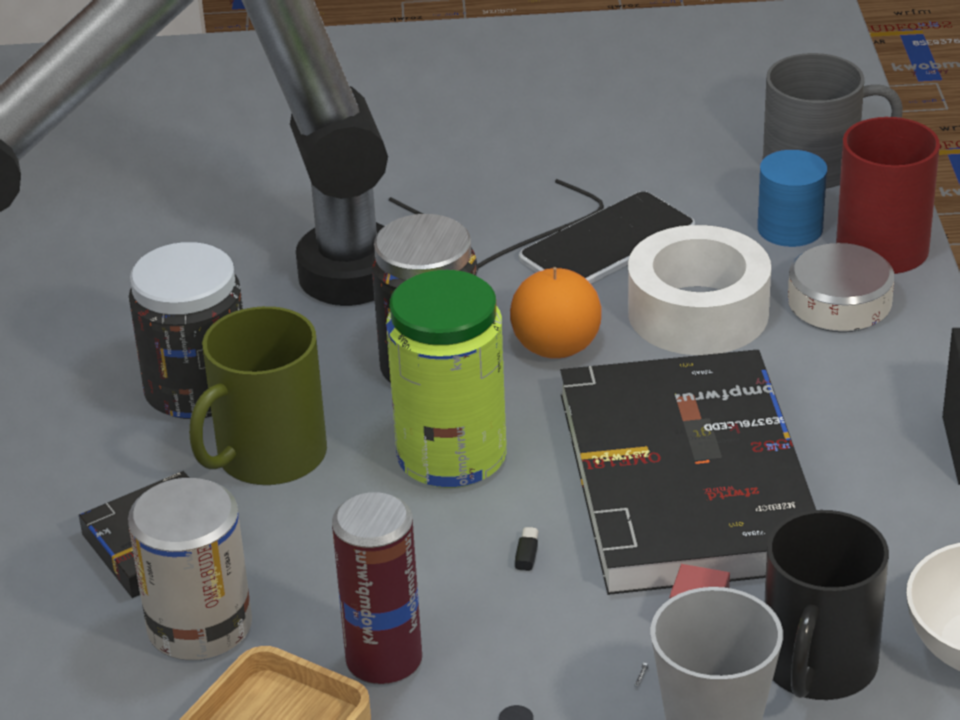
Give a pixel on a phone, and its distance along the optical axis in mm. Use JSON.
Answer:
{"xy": [604, 237], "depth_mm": 1975}

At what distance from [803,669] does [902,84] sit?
260.9cm

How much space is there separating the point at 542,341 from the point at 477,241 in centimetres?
20.0

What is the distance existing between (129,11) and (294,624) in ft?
1.552

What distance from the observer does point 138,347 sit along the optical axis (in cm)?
178.8

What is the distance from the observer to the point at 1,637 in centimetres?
162.1

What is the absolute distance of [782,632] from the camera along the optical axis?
57.66 inches

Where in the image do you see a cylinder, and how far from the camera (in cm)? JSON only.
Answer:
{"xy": [791, 198], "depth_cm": 193.9}

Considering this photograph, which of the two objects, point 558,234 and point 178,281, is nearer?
point 178,281

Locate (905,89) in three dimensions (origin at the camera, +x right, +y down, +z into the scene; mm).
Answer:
(727, -462, 3936)

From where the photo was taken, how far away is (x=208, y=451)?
5.830 feet

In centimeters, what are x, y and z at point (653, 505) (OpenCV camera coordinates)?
(12.6, 10.5, 166.8)

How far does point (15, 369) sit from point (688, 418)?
55.1 cm

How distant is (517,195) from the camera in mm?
2048

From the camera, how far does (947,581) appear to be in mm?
1598

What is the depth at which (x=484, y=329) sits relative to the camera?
1.656 m

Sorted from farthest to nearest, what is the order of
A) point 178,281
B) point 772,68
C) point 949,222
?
1. point 949,222
2. point 772,68
3. point 178,281

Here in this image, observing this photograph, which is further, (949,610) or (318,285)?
(318,285)

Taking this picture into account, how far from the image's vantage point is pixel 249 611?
1607 millimetres
